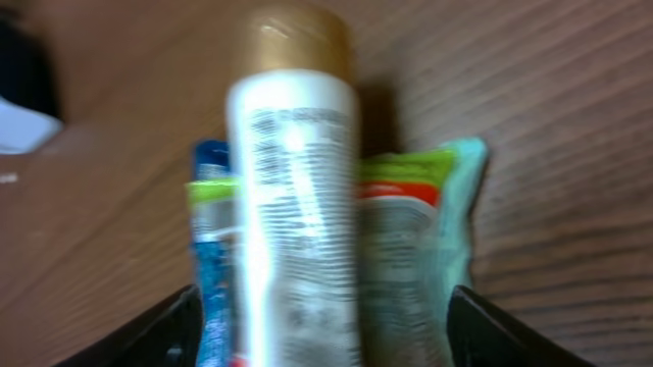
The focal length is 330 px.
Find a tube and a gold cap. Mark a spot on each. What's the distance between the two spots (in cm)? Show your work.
Tube: at (291, 103), depth ≈ 11.4 cm
Gold cap: at (296, 39), depth ≈ 11.9 cm
Gap across the image ≈ 2.4 cm
Depth gap = 11.9 − 11.4 = 0.5 cm
Total distance = √(gap across the image² + depth gap²) = √(2.4² + 0.5²) = 2.5 cm
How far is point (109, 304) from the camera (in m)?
0.28
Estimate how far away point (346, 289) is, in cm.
11.2
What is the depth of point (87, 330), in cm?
29.4
